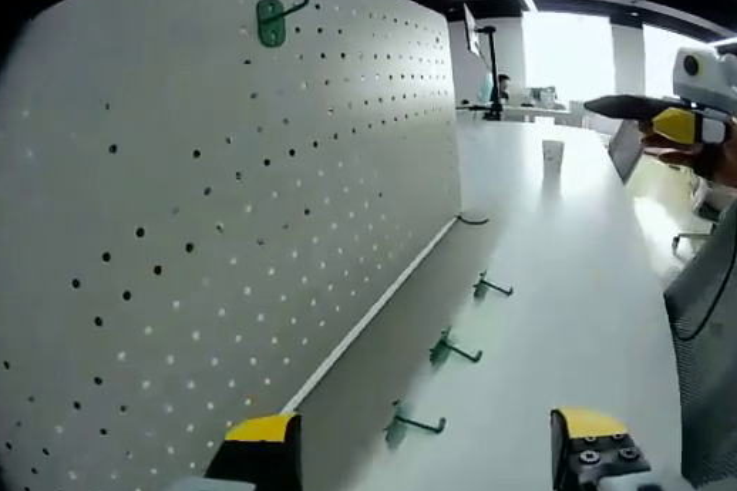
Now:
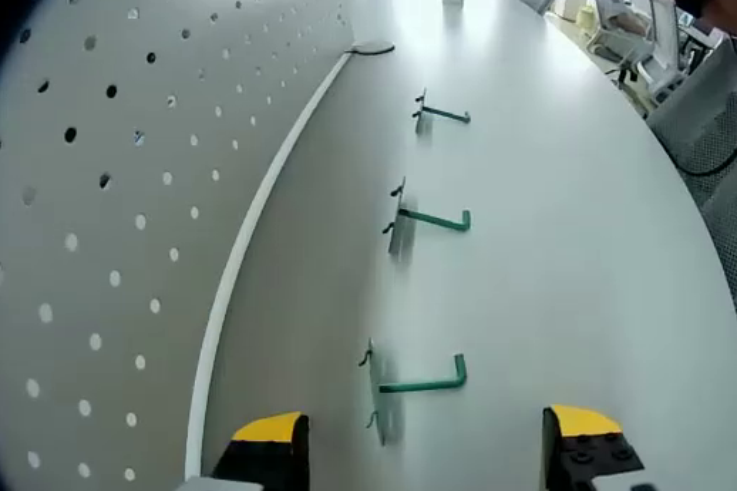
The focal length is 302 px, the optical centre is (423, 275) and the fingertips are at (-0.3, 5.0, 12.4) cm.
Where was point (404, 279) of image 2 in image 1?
[432, 378]
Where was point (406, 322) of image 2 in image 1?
[423, 400]
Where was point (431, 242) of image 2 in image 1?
[455, 365]
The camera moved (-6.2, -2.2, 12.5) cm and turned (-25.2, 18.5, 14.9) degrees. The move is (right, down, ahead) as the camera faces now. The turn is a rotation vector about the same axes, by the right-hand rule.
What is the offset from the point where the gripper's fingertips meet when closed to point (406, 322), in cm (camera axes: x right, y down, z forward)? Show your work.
Same point in image 1: (423, 400)
Lens distortion: too large to triangulate
Depth by eye ≈ 14.1 cm
Right of the camera = (x - centre x) × depth / focal length = (406 - 423) × 14.1 / 302 = -0.8 cm
Down from the camera = (y - centre y) × depth / focal length = (322 - 275) × 14.1 / 302 = 2.2 cm
From the fingertips = (right, down, depth) - fingertips = (-0.8, 2.2, 14.1) - (-0.3, 5.0, 12.4) = (-0.5, -2.8, 1.7) cm
Between the fingers? no
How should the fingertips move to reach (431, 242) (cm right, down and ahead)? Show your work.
Same point in image 1: (455, 365)
Lens distortion: small
Corrected for the turn = (455, 365) rotated by (25.2, -18.5, -14.9) degrees = (361, 232)
Shift in x = 361 - 431 = -70 px
Pixels from centre = 361 - 423 = -62 px
Depth = (focal length × move right - pixels from centre × move ahead) / shift = (302 × (-6.2) - (-62) × 12.5) / (-70) = (-1872.4 - (-775)) / (-70) = -1097.4 / (-70) = 15.7 cm
Right of the camera = (x - centre x) × depth / focal length = (431 - 423) × 15.7 / 302 = 0.4 cm
Down from the camera = (y - centre y) × depth / focal length = (242 - 275) × 15.7 / 302 = -1.7 cm
From the fingertips = (right, down, depth) - fingertips = (0.4, -1.7, 15.7) - (-0.3, 5.0, 12.4) = (0.7, -6.7, 3.3) cm
Between the fingers? no
